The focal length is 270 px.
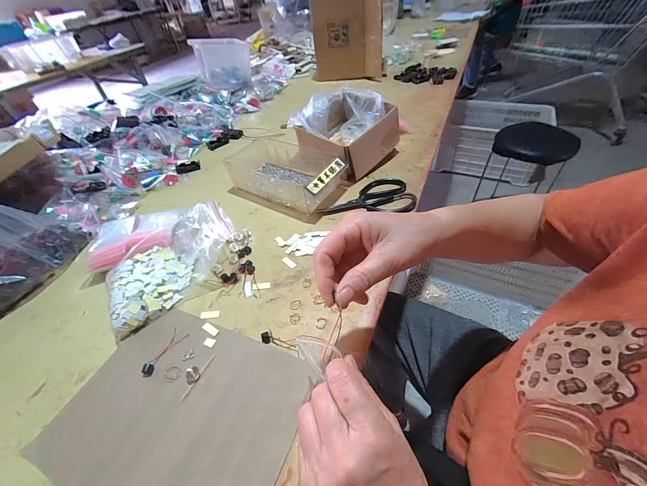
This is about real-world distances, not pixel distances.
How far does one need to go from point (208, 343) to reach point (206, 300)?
7.6 cm

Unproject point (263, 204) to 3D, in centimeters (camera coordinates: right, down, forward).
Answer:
(-12.8, -8.0, 57.7)

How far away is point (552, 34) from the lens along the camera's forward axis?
192.8cm

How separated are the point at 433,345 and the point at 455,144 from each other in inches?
60.16

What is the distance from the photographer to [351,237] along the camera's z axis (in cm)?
23.1

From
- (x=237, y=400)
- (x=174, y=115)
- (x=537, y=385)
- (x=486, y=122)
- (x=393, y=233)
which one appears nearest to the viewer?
(x=393, y=233)

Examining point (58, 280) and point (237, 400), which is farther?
point (58, 280)

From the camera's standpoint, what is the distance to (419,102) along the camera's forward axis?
34.40 inches

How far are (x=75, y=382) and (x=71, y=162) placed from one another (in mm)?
574

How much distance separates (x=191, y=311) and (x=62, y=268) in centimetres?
31.0

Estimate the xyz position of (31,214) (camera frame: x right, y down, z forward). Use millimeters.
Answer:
(-530, -51, 495)

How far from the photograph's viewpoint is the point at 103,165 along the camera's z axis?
650 mm

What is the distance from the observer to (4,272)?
44.0 centimetres

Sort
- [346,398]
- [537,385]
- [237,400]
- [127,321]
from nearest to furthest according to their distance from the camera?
[346,398] < [537,385] < [237,400] < [127,321]

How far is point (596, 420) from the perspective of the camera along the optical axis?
20.3 cm

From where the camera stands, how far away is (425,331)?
1.838 ft

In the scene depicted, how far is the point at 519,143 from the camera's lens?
1.142 meters

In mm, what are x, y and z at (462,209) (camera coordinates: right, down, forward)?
(147, -36, 290)

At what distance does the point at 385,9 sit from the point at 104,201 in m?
1.813

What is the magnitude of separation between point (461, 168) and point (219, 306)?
1.831m

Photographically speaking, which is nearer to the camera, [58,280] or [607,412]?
[607,412]

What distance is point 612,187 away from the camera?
0.893 ft

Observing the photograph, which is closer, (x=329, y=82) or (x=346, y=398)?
(x=346, y=398)
